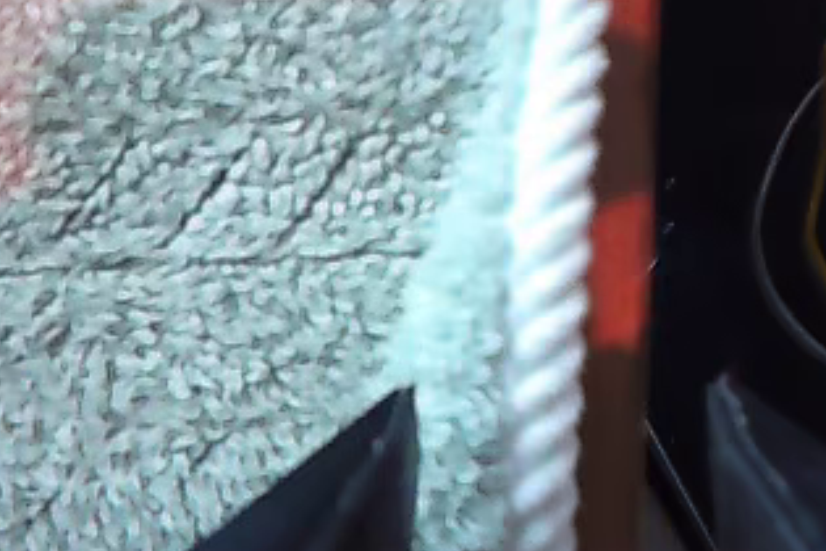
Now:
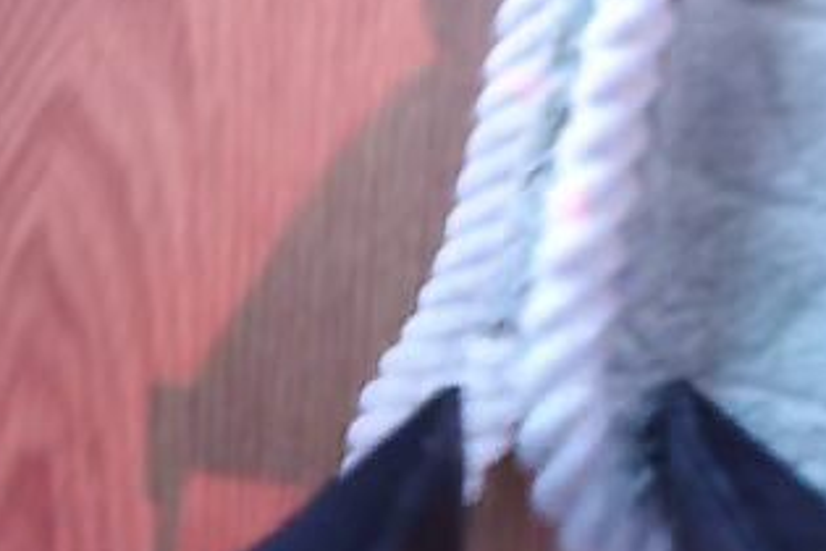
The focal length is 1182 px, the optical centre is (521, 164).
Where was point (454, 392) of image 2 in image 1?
on the gripper
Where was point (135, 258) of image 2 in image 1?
out of view
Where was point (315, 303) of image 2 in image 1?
out of view
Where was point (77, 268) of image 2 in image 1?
out of view
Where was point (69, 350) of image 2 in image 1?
out of view
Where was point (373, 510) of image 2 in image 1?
on the gripper
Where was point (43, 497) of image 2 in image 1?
out of view
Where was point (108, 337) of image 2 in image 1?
out of view
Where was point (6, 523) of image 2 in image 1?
out of view
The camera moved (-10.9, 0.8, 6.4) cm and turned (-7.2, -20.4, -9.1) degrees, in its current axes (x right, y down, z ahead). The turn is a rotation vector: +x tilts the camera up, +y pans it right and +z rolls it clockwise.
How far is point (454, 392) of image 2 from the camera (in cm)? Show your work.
Same point in image 1: it moves with the camera, so can't triangulate
Estimated depth ≈ 13.0 cm
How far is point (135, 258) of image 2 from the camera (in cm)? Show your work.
Same point in image 1: out of view, so can't triangulate
Estimated depth ≈ 20.0 cm
